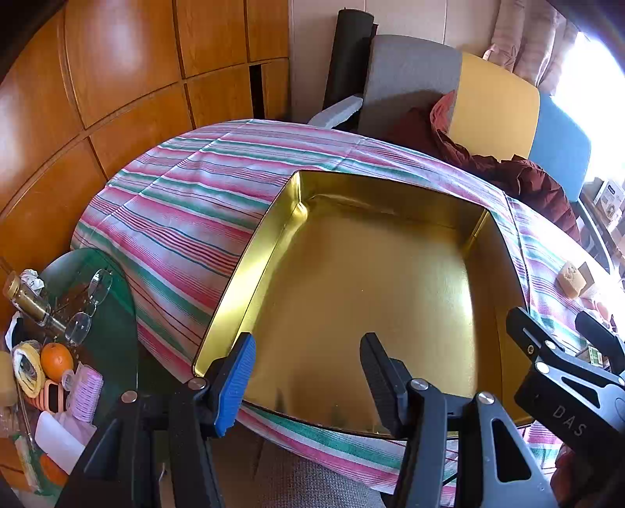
the spot at pixel (200, 253) depth estimate:
10.7 in
distance the spot at pixel (287, 97) to the spot at pixel (296, 308):
53.4 in
the spot at pixel (499, 382) distance to camera:
6.5 in
foreground pick, the spot at pixel (296, 308) vs the spot at pixel (287, 97):
the spot at pixel (296, 308)
farther from viewpoint the spot at pixel (416, 204) vs the spot at pixel (200, 364):
the spot at pixel (416, 204)
the spot at pixel (459, 294) depth value:
9.2 in
